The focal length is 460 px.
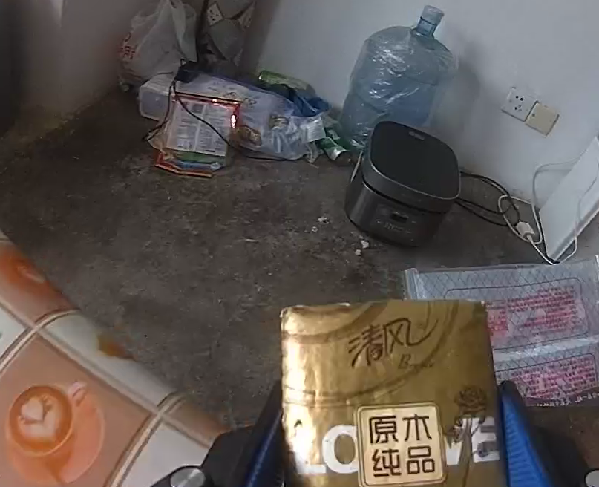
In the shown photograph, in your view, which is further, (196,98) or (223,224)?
(196,98)

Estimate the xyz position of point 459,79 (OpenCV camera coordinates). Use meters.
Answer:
(0.473, -0.519, 1.294)

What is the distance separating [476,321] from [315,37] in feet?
4.755

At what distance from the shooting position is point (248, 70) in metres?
1.530

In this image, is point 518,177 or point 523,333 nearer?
point 523,333

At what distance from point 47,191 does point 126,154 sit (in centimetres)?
22.9

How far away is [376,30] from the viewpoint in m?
1.296

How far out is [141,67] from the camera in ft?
3.968

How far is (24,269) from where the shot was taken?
0.301 meters

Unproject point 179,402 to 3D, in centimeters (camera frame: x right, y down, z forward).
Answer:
(-7.6, 9.5, 26.3)

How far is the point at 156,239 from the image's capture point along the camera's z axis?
37.23 inches

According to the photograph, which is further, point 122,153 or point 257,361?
point 122,153

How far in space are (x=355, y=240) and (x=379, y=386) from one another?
996 mm

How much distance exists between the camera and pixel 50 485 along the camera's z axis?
0.637 feet

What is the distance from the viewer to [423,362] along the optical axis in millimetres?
100

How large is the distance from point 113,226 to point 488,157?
1156mm

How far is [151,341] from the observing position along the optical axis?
784mm
